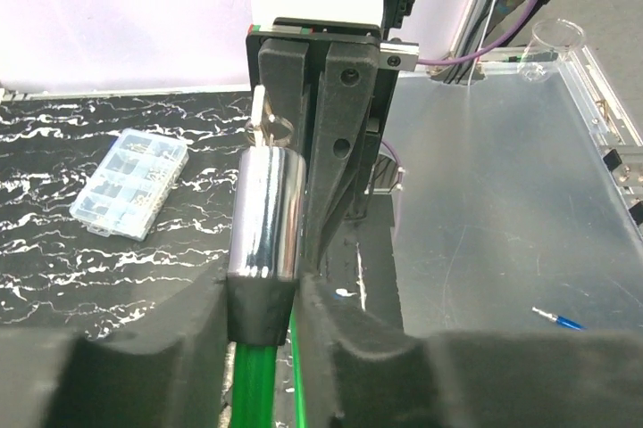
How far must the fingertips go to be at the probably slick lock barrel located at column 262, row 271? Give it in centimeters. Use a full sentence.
The probably slick lock barrel located at column 262, row 271 sits 4.4 centimeters from the gripper's fingertips.
